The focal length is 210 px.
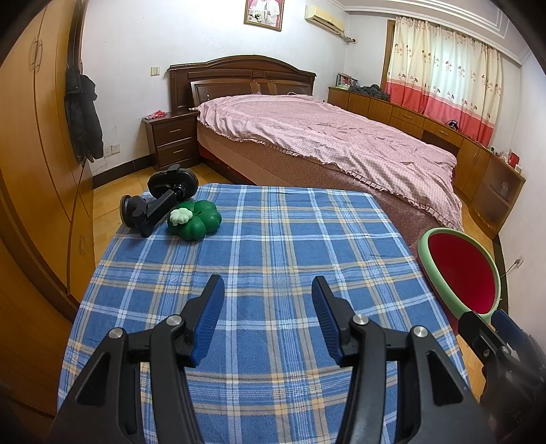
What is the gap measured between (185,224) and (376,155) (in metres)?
0.98

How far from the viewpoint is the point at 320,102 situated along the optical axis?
7.637ft

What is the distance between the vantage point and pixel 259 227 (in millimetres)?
364

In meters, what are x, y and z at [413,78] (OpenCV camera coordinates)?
(2.061, -2.135, 1.925)

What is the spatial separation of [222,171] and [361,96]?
2548mm

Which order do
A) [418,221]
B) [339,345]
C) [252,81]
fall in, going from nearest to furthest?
[339,345], [418,221], [252,81]

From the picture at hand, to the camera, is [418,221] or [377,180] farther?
[377,180]

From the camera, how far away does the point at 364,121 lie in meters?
1.82

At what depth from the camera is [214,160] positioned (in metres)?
1.63

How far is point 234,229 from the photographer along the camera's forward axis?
357mm

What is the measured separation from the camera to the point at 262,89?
205.2 cm

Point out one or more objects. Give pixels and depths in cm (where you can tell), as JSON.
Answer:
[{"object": "pink cover", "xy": [324, 137], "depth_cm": 102.0}, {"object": "wooden wardrobe", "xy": [34, 154]}, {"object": "blue plaid tablecloth", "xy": [266, 246], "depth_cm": 33.1}, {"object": "black phone mount", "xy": [160, 202], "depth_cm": 33.4}]

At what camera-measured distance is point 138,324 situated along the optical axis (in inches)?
8.05

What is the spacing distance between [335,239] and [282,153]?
2.579 ft

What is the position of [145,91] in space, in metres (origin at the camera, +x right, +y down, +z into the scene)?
(-1.132, -1.217, 1.352)

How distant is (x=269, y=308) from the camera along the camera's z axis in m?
0.25

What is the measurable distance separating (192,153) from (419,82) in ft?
10.43

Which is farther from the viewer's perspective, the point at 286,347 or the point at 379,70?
the point at 379,70
